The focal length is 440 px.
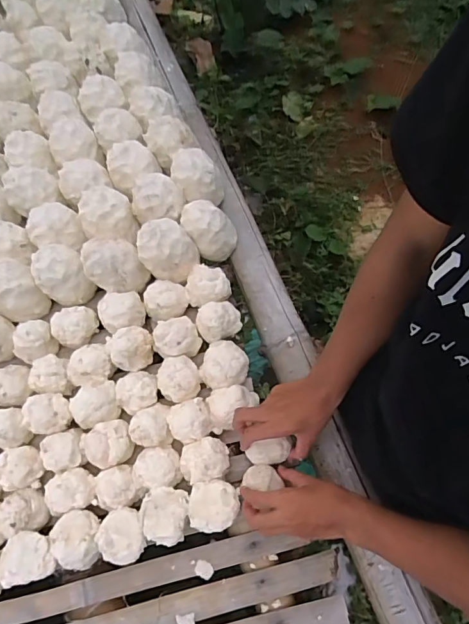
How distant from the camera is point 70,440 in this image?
25.96 inches

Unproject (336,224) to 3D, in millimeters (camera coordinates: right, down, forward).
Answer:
(339, -280, 1467)

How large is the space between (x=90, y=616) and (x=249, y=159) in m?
1.40

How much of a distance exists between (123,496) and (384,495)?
0.37 m

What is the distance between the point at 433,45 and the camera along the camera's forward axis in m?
1.61

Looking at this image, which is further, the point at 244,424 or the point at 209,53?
the point at 209,53

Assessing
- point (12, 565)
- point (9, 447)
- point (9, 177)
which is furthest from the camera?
point (9, 177)

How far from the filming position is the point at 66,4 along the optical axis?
94.8 cm

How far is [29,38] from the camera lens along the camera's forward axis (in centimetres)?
92.5

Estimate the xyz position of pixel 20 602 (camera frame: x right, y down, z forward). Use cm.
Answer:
(-31.1, 42.5, 61.7)

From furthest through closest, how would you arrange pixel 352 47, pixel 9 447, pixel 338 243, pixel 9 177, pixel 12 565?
pixel 352 47 > pixel 338 243 > pixel 9 177 > pixel 9 447 > pixel 12 565

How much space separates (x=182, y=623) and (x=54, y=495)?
0.858ft

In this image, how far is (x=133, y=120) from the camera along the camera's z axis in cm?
83.8

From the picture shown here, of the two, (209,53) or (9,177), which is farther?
(209,53)

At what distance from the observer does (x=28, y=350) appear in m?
0.71

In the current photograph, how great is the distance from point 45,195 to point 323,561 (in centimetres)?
74.5

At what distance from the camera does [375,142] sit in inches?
60.02

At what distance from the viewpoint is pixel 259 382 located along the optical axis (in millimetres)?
1345

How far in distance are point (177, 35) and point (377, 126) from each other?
86.2 cm

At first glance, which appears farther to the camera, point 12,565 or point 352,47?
point 352,47

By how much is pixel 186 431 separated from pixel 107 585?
0.837 ft

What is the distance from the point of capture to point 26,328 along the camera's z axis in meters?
0.71

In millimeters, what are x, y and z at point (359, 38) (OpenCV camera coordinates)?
(439, -942, 1621)
